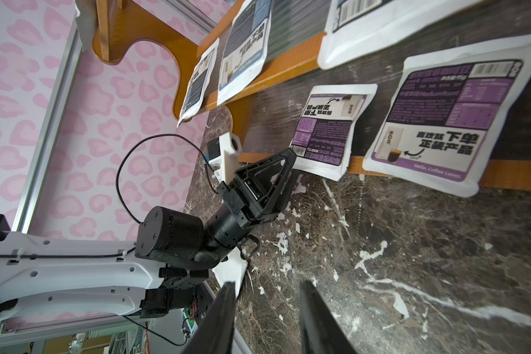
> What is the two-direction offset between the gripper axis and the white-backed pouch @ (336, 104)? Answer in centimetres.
Move 9.2 centimetres right and 5.2 centimetres up.
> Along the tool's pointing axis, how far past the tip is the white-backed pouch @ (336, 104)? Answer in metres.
Estimated 0.218 metres.
